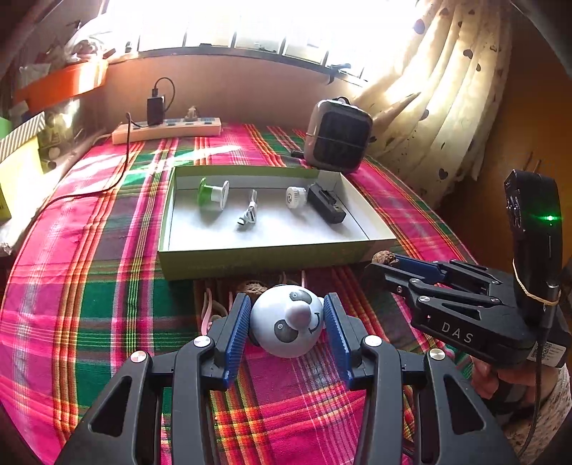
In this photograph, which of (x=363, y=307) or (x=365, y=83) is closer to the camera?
(x=363, y=307)

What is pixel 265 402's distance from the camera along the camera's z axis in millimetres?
122

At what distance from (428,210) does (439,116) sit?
0.479 m

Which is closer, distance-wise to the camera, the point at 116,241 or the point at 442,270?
the point at 442,270

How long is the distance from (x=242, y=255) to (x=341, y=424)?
0.506 ft

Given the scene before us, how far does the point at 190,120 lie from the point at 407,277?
50.2 centimetres

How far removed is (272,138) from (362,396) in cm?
51.1

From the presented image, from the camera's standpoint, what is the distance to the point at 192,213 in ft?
0.760

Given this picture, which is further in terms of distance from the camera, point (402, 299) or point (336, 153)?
point (336, 153)

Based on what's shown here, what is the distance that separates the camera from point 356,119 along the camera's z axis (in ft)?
1.089

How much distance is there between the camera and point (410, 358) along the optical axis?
0.219 feet

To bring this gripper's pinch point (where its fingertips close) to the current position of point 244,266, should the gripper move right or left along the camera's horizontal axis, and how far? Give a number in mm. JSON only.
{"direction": "left", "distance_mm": 36}

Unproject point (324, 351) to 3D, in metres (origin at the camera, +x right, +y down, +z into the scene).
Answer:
(0.030, 0.086, 0.159)

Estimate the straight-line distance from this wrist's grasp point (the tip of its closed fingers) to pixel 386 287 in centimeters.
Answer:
7.9

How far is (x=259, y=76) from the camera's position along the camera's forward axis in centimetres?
48.3

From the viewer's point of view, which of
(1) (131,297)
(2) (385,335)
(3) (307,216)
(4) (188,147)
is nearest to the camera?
(1) (131,297)

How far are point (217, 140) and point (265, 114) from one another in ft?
0.811

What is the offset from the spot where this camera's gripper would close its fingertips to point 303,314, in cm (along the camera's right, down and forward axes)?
(0.9, 0.1, -2.4)

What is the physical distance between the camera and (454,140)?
2.076ft

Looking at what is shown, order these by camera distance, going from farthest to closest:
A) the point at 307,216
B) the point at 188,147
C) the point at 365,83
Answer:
the point at 365,83, the point at 188,147, the point at 307,216

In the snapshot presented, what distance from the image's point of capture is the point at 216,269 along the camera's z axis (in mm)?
176

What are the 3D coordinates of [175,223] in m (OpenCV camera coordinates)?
(-0.119, -0.021, 0.215)

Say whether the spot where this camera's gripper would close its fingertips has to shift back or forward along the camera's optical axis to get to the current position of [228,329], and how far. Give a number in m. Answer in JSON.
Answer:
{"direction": "back", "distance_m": 0.045}

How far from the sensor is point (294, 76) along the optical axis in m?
0.505

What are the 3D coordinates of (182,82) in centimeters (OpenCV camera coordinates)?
(-28.1, -43.6, 43.1)

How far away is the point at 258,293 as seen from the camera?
15.5 centimetres

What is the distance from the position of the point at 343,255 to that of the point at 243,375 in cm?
14.3
